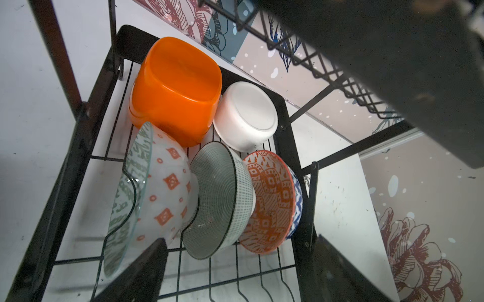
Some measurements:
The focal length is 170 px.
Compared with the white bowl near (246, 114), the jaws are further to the left in the image.
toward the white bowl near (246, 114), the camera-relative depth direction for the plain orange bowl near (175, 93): farther
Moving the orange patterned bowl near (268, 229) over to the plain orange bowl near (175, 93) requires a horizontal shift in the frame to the left.
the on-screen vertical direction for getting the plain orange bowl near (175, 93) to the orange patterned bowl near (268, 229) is down
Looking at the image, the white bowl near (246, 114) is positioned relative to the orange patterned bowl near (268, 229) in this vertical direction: up.
